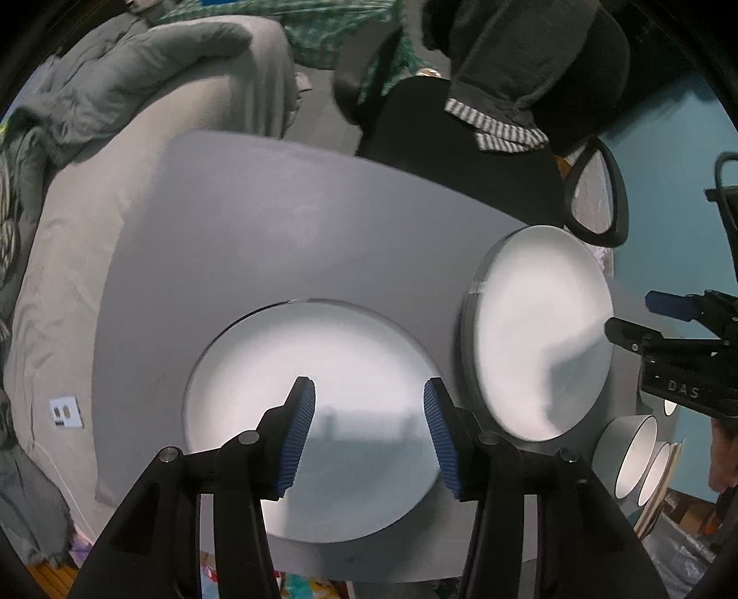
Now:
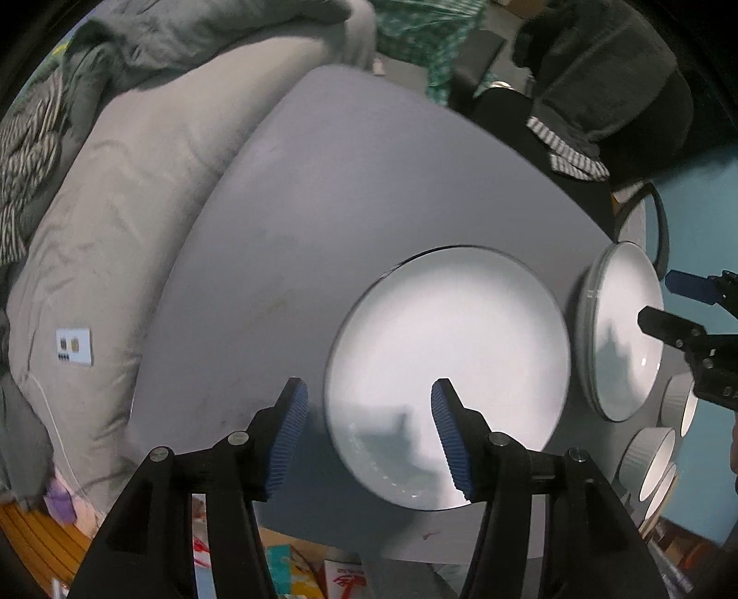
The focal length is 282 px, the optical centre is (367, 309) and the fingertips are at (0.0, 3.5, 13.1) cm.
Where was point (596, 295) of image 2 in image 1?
[478, 289]
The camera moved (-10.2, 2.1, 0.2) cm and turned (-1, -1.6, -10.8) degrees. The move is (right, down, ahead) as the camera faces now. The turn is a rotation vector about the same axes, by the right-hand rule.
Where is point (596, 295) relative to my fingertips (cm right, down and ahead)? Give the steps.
Match in image 1: (478, 289)
Lens distortion: too large to triangulate
Depth by eye ≈ 16.6 cm
Right of the camera ≈ 17.8 cm
Down from the camera ≈ -1.1 cm
From the fingertips = (right, down, depth) - fingertips = (17.8, -1.1, 16.6) - (0.0, 3.5, 13.1) = (17.8, -4.6, 3.5) cm
Is that point where the fingertips would close? no
